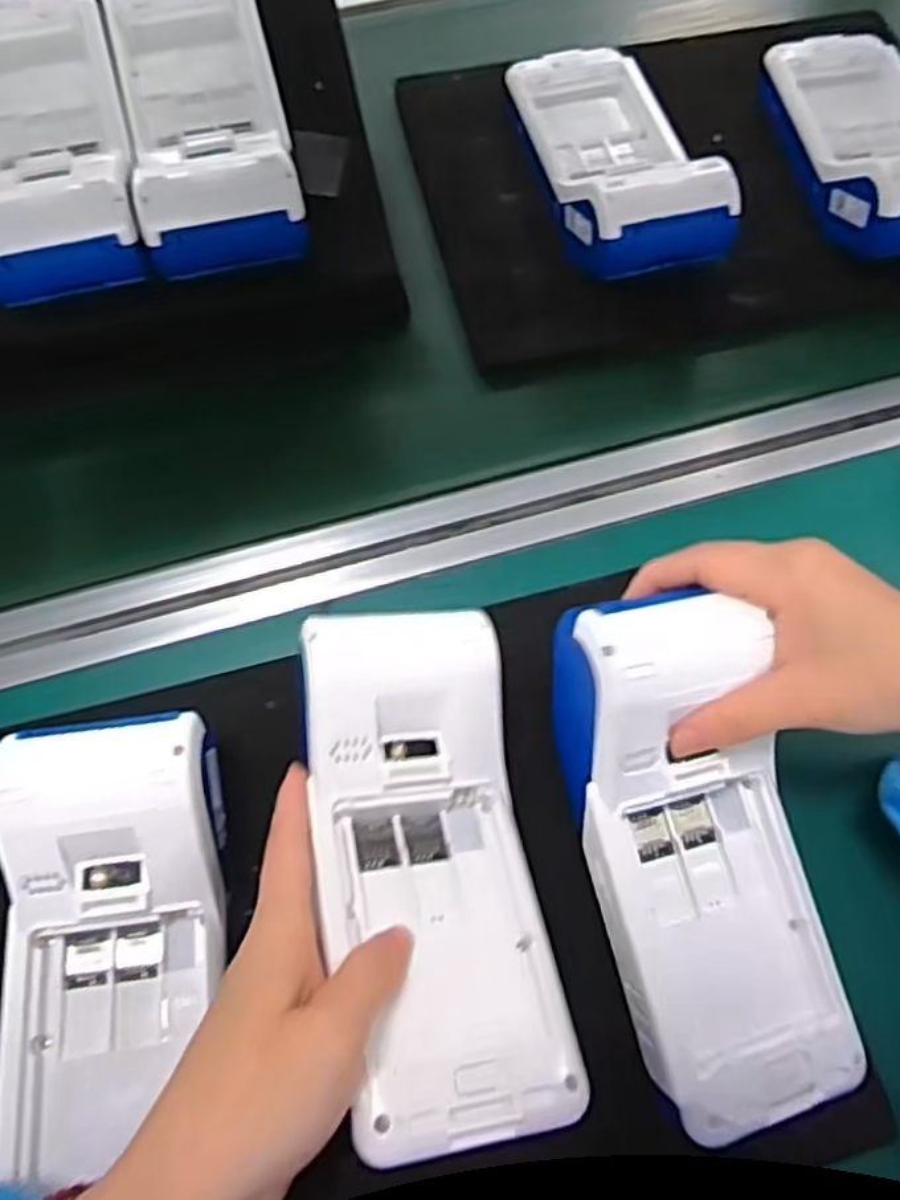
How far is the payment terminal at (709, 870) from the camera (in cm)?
31.2
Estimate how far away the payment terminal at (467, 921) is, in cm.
30.9
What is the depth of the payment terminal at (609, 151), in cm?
49.0
